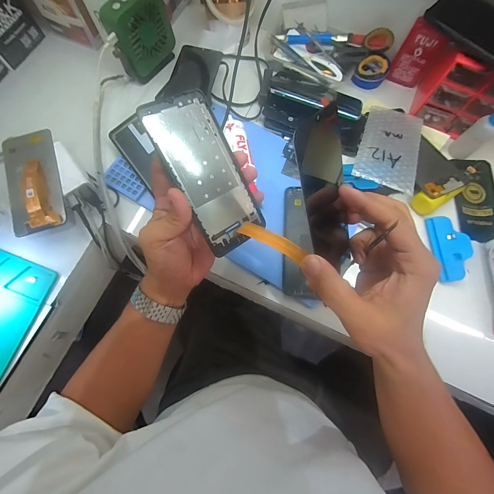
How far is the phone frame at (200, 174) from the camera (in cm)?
28.6
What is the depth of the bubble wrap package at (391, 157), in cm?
43.4
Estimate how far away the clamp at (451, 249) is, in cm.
41.6
